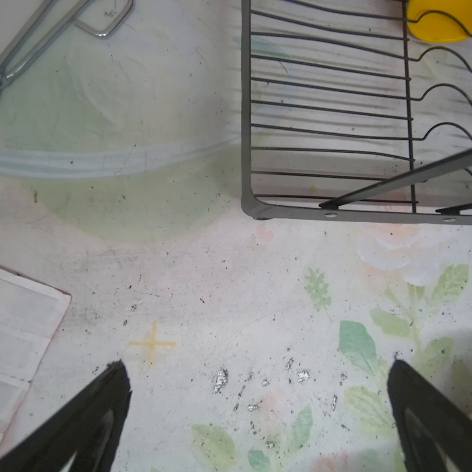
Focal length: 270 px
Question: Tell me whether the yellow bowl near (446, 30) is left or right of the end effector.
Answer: right

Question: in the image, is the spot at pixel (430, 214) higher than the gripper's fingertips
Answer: yes

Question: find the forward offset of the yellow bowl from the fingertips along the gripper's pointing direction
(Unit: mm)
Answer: 250

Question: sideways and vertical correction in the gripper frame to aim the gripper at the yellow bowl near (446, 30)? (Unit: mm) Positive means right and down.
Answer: [187, -133]

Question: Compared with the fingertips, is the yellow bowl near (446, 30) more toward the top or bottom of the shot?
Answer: top

